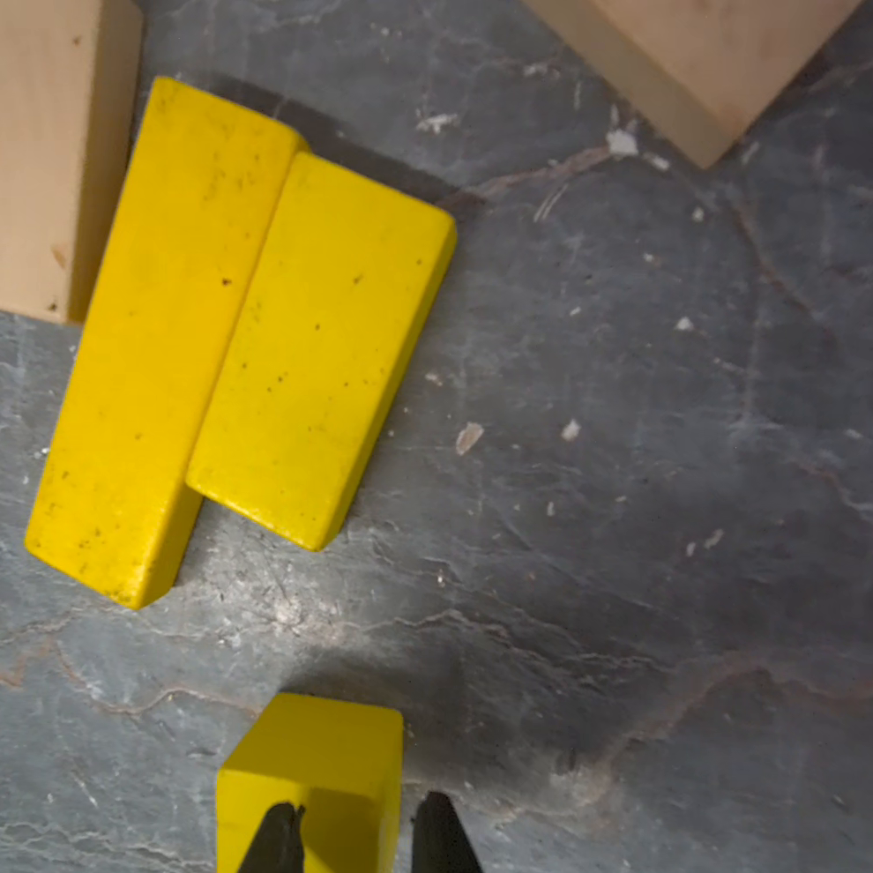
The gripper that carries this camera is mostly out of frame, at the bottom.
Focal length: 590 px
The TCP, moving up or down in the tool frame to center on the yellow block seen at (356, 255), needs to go 7.9cm up.
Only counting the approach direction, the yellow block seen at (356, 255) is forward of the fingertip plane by 4.8cm.
